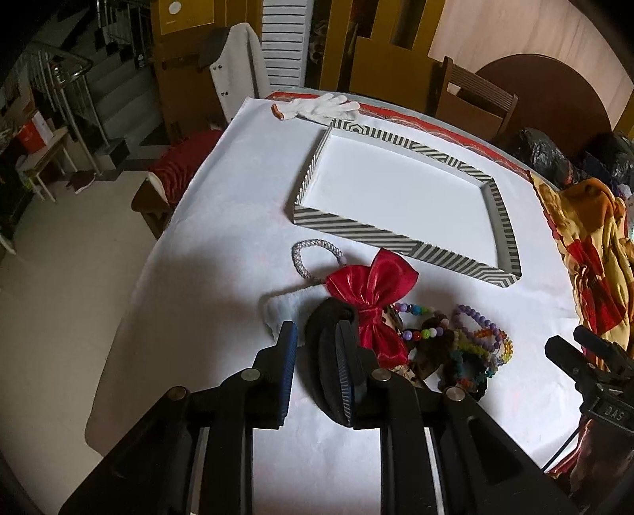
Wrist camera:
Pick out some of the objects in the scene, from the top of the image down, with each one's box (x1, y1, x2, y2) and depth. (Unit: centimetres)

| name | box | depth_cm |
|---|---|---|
| wooden chair | [434, 56, 518, 141] | 74.3 |
| white glove | [271, 93, 360, 126] | 43.6 |
| striped box tray | [293, 120, 521, 287] | 28.7 |
| wooden chair | [131, 179, 174, 240] | 76.8 |
| braided hair tie | [292, 239, 347, 284] | 27.5 |
| red satin bow | [326, 248, 418, 368] | 21.9 |
| colorful bead bracelet | [393, 303, 449, 341] | 22.0 |
| colorful bead bracelet | [452, 305, 512, 365] | 25.0 |
| colorful bead bracelet | [455, 330, 504, 382] | 22.3 |
| colorful bead bracelet | [449, 349, 493, 400] | 22.2 |

